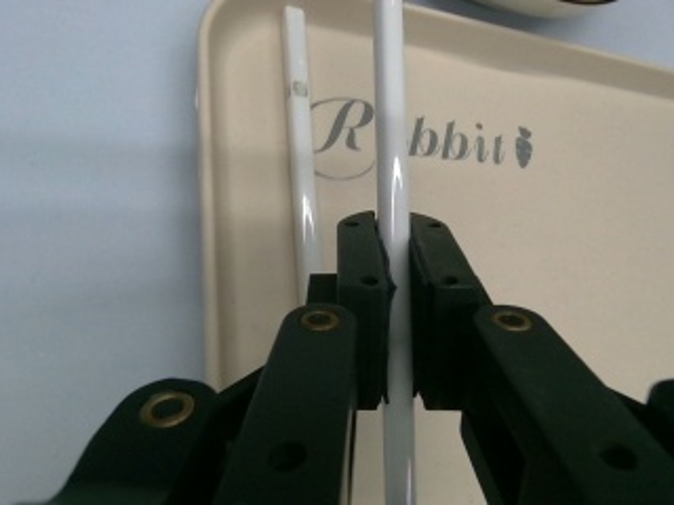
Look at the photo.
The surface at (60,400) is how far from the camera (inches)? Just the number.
4.1

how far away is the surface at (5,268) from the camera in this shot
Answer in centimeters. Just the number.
10.8

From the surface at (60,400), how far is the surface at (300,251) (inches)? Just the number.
2.6

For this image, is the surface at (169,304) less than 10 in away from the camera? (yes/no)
Yes.

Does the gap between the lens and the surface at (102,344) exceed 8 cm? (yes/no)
Yes.

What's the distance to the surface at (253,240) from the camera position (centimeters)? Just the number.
12.8

